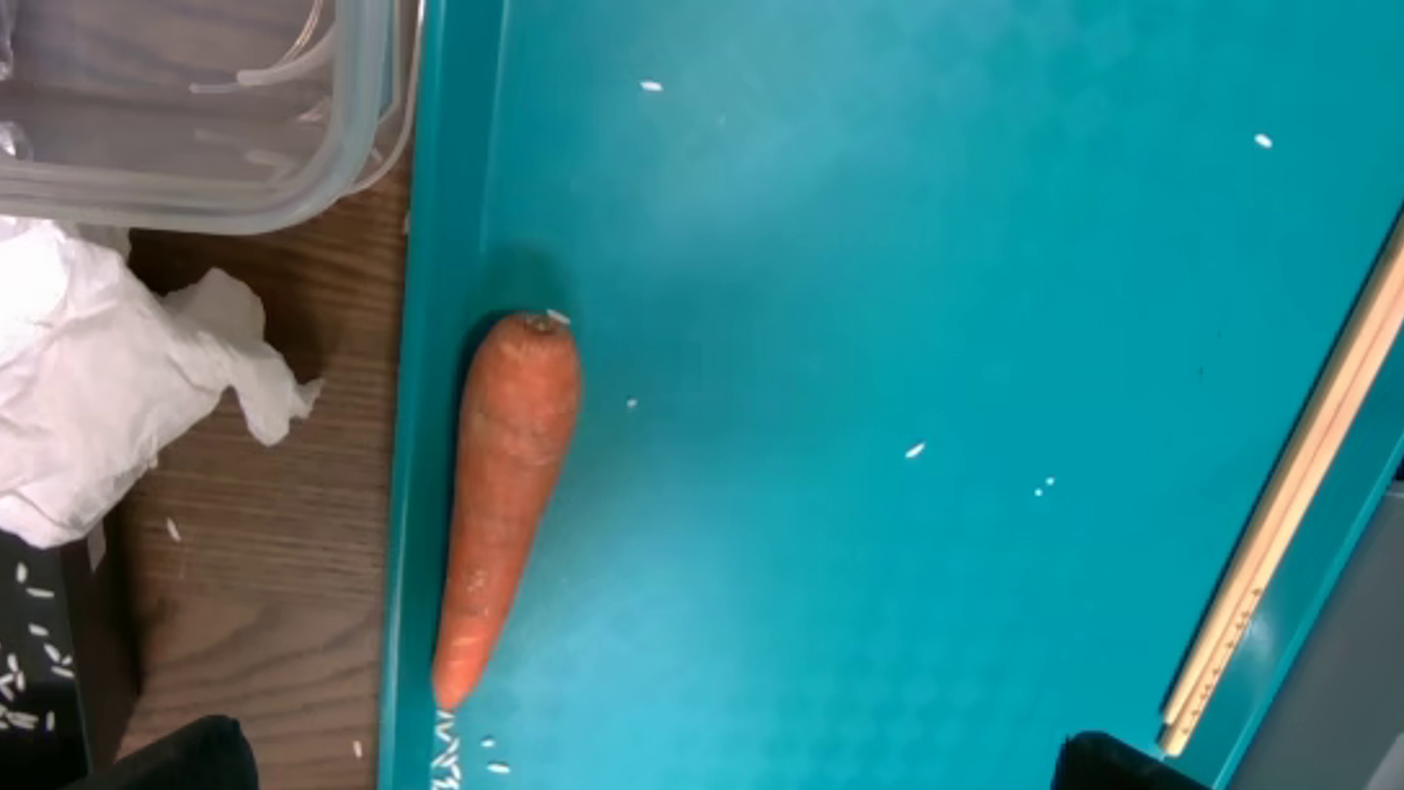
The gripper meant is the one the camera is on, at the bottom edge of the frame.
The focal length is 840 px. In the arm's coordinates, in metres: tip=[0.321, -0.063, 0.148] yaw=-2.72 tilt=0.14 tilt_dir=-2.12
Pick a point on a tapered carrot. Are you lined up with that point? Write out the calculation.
Tapered carrot: pixel (525, 388)
Going straight down, the gripper lands at: (588, 386)
Error right in the picture: about -0.016 m
Error up in the picture: about 0.007 m
Picture right, in the arm's axes = (cos(yaw), sin(yaw)) = (cos(-2.72), sin(-2.72)) = (-0.912, -0.409)
Picture up, in the arm's axes = (-sin(yaw), cos(yaw)) = (0.409, -0.912)
Move = error right * picture right + error up * picture up = -0.016 * (-0.912, -0.409) + 0.007 * (0.409, -0.912) = (0.017, 0.000) m
New position = tip + move = (0.321, -0.063) + (0.017, 0.000) = (0.338, -0.063) m
Length of the move = sqrt(0.017^2 + 0.000^2) = 0.017 m
Lined up (within 0.02 m)? 0.017 < 0.02, so yes
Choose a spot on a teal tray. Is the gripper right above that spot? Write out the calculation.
Teal tray: pixel (948, 243)
Going straight down, the gripper lands at: (588, 386)
Error right in the picture: about 0.099 m
Error up in the picture: about 0.039 m
Picture right, in the arm's axes = (cos(yaw), sin(yaw)) = (cos(-2.72), sin(-2.72)) = (-0.912, -0.409)
Picture up, in the arm's axes = (-sin(yaw), cos(yaw)) = (0.409, -0.912)
Move = error right * picture right + error up * picture up = 0.099 * (-0.912, -0.409) + 0.039 * (0.409, -0.912) = (-0.074, -0.076) m
New position = tip + move = (0.321, -0.063) + (-0.074, -0.076) = (0.247, -0.139) m
Length of the move = sqrt((-0.074)^2 + (-0.076)^2) = 0.106 m
Lined up (within 0.02 m)? 0.106 >= 0.02, so no
